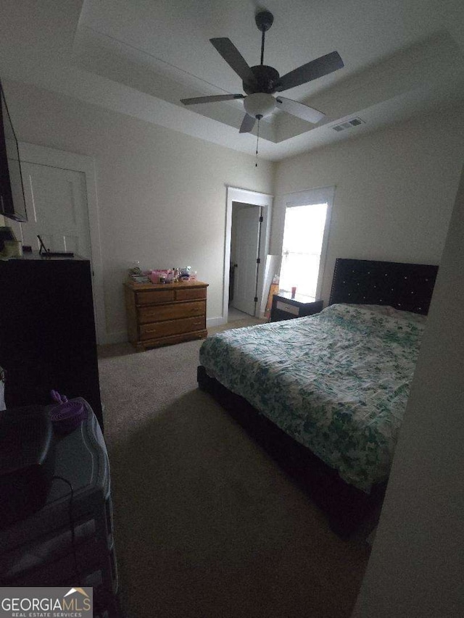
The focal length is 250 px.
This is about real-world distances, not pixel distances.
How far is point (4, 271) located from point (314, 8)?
274 cm

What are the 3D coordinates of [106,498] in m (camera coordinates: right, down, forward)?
(-0.41, 0.62, 0.82)

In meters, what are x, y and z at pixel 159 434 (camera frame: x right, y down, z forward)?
(-0.55, 0.94, 1.88)

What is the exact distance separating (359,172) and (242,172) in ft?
5.77

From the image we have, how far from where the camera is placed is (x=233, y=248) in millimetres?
5492

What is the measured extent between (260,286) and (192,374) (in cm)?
259

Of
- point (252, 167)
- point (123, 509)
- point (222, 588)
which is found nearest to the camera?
point (222, 588)

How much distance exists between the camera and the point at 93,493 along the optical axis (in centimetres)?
76

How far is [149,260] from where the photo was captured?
351cm

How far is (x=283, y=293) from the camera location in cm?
447

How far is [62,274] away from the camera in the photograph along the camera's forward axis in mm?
1396

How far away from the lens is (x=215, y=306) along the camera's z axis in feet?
14.3

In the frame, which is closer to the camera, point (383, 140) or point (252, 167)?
point (383, 140)

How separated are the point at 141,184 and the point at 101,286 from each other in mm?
1426

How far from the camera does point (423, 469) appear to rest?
0.57 meters

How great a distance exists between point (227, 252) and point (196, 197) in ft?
3.20

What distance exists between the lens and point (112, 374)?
8.69 feet

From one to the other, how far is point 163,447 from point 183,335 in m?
1.89

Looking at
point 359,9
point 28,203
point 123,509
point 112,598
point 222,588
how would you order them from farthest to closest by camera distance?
point 28,203
point 359,9
point 123,509
point 222,588
point 112,598

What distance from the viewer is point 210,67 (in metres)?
2.45

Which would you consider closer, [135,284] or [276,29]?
[276,29]

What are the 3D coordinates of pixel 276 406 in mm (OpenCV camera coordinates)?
(284, 623, 1588)

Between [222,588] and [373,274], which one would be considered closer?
[222,588]
